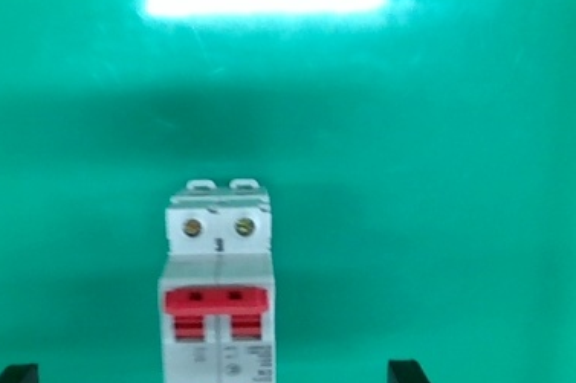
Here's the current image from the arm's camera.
Question: To reach the green tray near [468, 90] in this image, which way should the breaker near [216, 286] go vertically?
Answer: Up.

Question: From the camera's viewpoint, is the gripper to the left of the green tray near [468, 90]? (Y/N)
Answer: Y.

Question: The breaker near [216, 286] stays where it is. Does the green tray near [468, 90] need to be moved left or right to reach it?
Answer: Left.

